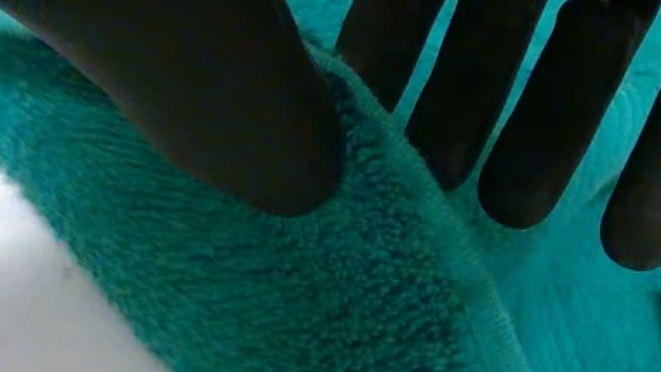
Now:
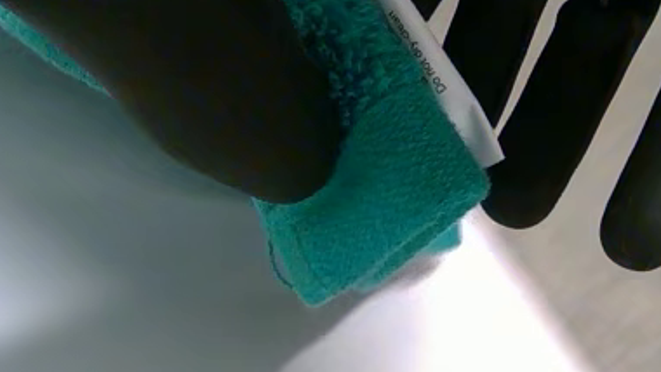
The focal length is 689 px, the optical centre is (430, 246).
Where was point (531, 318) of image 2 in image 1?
out of view
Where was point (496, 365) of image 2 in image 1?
out of view
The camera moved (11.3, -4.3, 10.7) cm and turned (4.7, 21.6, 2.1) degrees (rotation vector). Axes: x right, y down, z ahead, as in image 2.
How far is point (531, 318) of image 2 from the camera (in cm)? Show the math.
In image 1: out of view, so can't triangulate
Depth by eye ≈ 52.7 cm
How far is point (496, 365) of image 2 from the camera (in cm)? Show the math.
In image 1: out of view, so can't triangulate
Depth by eye ≈ 43.3 cm
